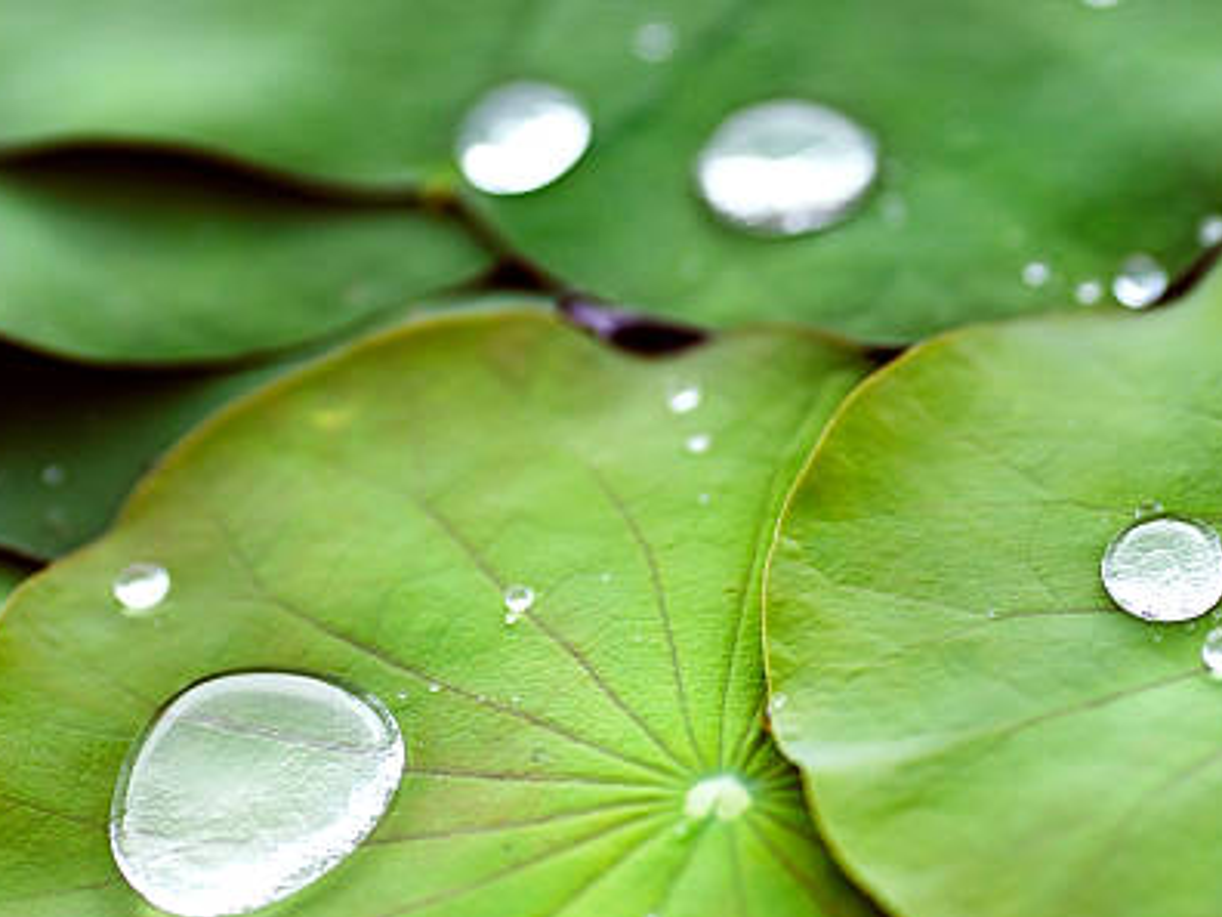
How wide do my fingers need to spread to hold the flattened water bead at (x=251, y=791)? Give it in centimetres. Return JSON.
=> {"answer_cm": 2.2}
How far does the camera sit from the flattened water bead at (x=251, y=791)? Give it in centimetres. Return JSON.
=> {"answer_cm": 16.8}
